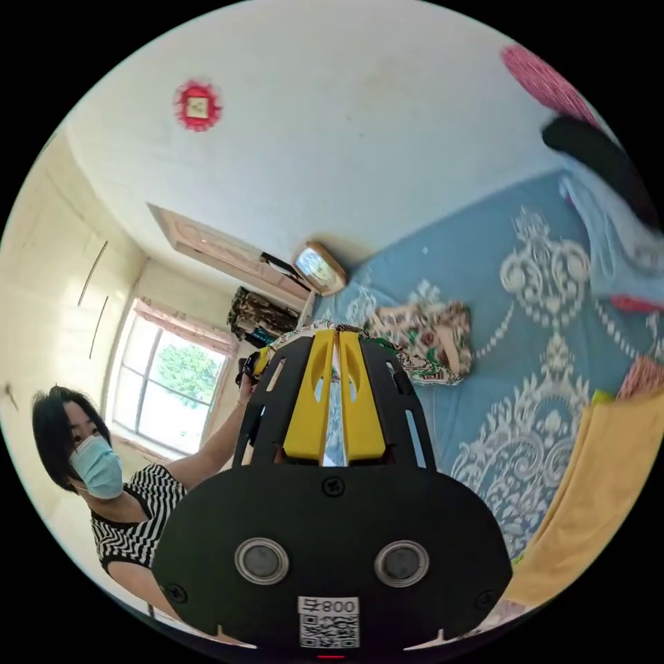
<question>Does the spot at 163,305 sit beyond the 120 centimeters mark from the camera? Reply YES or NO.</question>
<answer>YES</answer>
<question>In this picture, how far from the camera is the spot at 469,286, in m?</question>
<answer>It's about 0.474 meters away.</answer>
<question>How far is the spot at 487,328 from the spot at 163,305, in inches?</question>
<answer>My estimate is 172.3 inches.</answer>
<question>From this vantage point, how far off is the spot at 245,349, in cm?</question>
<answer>347.3 centimeters, roughly.</answer>
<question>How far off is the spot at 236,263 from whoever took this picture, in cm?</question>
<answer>Its depth is about 211.7 centimeters.</answer>
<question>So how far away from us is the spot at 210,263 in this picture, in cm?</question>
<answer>It's 218.2 centimeters away.</answer>
